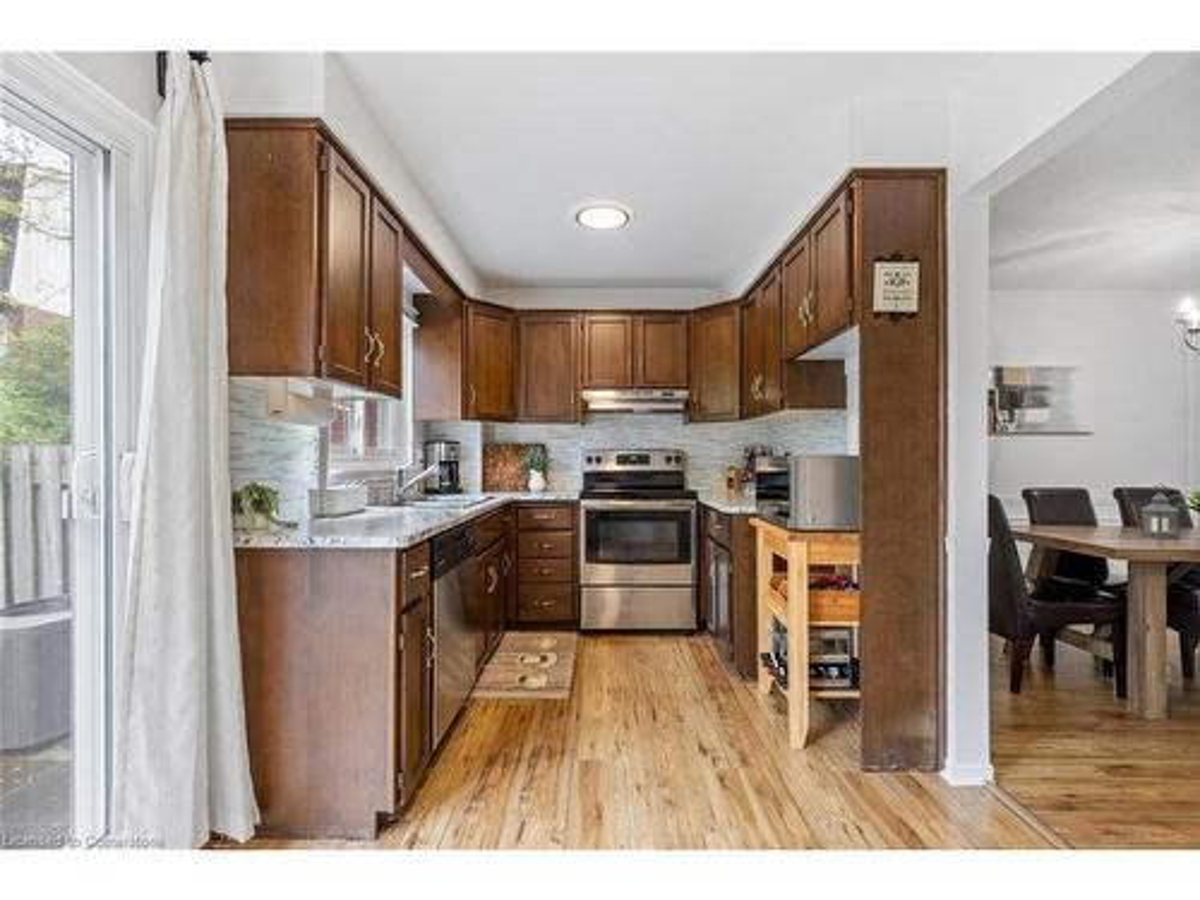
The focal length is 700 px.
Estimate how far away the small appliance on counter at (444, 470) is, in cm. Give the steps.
Edges: (442, 439), (442, 494)
True size: about 37.4 cm
Size in pixels = 494 - 439 = 55 px
Depth = focal length * true size / size in pixels = 700 * 37.4 / 55 = 476.0 cm
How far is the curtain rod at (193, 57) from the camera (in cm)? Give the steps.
Edges: (155, 61), (210, 61)
True size: about 15.6 cm
Size in pixels = 210 - 155 = 55 px
Depth = focal length * true size / size in pixels = 700 * 15.6 / 55 = 198.5 cm
